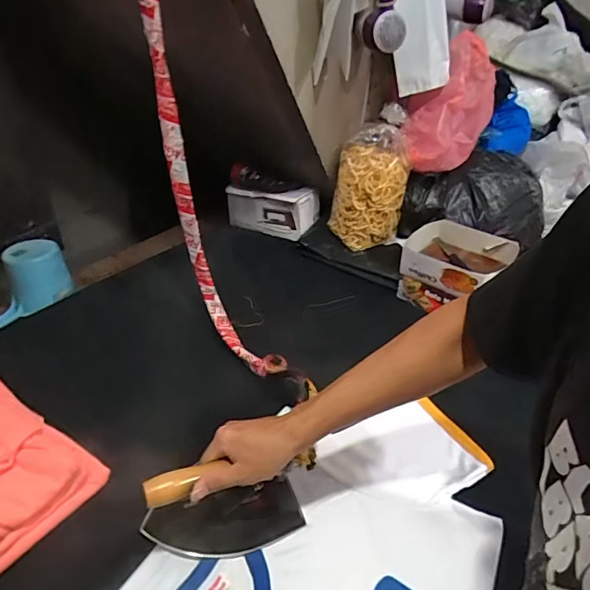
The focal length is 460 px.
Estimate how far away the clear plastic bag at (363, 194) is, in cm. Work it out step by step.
Edges: (382, 122), (358, 251)
Physical span: about 33.8 cm
Span in the image = sqrt((382 - 358)^2 + (251 - 122)^2) = 131 px
Depth = focal length * physical span / span in the image = 460 * 33.8 / 131 = 118.7 cm
